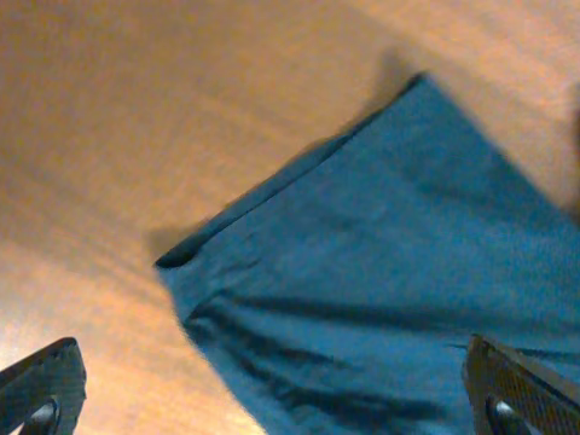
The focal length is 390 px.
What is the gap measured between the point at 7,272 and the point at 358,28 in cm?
32.1

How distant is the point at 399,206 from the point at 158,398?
23.3 centimetres

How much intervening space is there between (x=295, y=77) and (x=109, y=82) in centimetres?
13.9

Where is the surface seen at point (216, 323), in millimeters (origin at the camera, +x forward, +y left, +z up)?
(287, 54, -78)

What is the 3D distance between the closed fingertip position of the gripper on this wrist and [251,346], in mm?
206

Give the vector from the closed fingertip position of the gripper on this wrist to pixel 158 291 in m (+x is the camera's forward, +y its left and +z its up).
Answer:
(0.186, 0.091, -0.020)

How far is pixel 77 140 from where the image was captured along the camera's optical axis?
0.28 metres

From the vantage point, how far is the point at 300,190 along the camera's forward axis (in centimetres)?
30.3

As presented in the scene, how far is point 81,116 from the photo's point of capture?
0.28 metres

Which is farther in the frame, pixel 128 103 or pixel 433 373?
pixel 433 373

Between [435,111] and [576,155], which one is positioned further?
[576,155]

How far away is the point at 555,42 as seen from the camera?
0.35 metres

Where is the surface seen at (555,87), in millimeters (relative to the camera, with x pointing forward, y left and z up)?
(352, -234, 115)

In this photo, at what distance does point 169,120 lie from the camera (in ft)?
0.94

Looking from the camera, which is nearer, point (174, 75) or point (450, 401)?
point (174, 75)

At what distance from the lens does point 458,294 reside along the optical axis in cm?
32.4

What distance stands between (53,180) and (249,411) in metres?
0.22

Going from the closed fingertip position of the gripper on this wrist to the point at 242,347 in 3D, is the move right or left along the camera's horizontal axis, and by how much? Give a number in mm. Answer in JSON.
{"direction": "left", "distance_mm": 31}

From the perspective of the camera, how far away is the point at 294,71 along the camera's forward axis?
0.31 metres

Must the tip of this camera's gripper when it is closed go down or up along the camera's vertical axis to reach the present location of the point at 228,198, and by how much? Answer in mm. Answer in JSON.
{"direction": "up", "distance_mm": 48}

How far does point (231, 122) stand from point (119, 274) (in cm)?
13.9

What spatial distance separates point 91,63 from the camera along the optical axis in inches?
11.00

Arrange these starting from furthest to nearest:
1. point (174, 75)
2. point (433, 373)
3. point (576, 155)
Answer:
1. point (576, 155)
2. point (433, 373)
3. point (174, 75)

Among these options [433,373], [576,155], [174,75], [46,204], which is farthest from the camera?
[576,155]

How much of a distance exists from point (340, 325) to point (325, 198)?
0.324 ft

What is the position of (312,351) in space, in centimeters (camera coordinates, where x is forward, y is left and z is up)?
(29.9, -1.7, -10.2)

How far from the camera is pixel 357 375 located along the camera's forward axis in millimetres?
305
